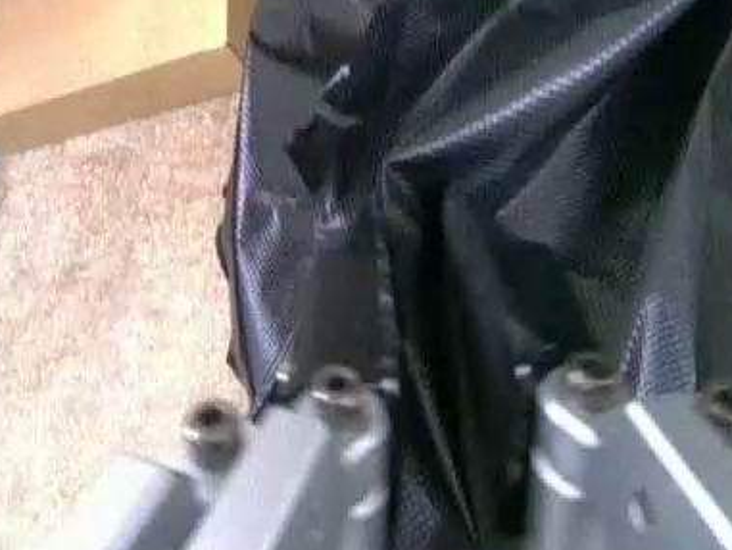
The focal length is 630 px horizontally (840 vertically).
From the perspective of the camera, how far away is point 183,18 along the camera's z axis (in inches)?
18.62

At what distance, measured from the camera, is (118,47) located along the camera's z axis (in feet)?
1.607

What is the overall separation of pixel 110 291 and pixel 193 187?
97 mm

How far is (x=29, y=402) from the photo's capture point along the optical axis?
52.6 centimetres

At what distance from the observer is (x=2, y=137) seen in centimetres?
56.0

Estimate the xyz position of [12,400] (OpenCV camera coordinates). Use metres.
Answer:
(-0.305, 0.081, 0.533)

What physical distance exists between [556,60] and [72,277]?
498mm

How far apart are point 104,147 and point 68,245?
0.237ft

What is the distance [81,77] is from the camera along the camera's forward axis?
0.499 m

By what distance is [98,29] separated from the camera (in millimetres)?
499

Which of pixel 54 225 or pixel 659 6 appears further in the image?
pixel 54 225

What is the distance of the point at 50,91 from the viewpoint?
509mm

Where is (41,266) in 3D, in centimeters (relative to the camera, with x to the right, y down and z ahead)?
(-29.0, -0.6, 55.0)

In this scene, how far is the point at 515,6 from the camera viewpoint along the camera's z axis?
137 mm

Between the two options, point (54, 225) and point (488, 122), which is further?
point (54, 225)

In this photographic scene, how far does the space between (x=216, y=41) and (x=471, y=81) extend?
1.197 ft

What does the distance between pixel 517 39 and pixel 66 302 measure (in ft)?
1.626

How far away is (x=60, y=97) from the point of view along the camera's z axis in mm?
507

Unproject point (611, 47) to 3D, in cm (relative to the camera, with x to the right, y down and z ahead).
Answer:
(5.4, -3.7, 13.6)

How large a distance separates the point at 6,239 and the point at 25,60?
0.130 metres

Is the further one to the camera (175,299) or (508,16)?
(175,299)
